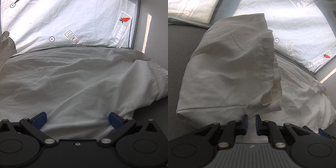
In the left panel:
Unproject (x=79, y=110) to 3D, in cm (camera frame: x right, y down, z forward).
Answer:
(-0.7, 4.0, 14.4)

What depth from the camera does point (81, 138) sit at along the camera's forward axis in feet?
0.395

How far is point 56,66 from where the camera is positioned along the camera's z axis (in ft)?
0.797

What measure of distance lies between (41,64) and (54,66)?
0.047m

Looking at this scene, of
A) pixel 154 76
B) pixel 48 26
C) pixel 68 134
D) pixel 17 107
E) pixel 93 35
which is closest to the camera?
pixel 68 134

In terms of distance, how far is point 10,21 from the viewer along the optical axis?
10.83 inches

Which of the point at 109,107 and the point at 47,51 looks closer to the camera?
the point at 109,107

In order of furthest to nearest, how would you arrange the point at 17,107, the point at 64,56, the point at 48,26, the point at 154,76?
the point at 48,26, the point at 64,56, the point at 154,76, the point at 17,107

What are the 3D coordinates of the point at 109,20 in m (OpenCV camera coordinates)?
(0.151, -0.366, 0.453)

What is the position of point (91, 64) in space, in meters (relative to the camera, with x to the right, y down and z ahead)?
(0.021, -0.054, 0.262)

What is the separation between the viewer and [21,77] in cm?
20.7

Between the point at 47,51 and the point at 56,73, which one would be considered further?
the point at 47,51

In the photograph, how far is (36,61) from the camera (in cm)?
26.1

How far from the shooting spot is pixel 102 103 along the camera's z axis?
158mm

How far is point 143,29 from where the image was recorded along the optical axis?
0.470 metres

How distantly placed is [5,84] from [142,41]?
0.725m

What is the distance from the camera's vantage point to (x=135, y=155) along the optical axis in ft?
0.120

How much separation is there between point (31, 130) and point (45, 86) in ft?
0.427

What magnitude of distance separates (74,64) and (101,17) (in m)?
0.398

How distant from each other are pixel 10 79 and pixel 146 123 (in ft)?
0.888

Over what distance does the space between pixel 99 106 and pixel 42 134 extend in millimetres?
108

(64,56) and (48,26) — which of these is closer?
(64,56)

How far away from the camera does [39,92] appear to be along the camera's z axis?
0.173m
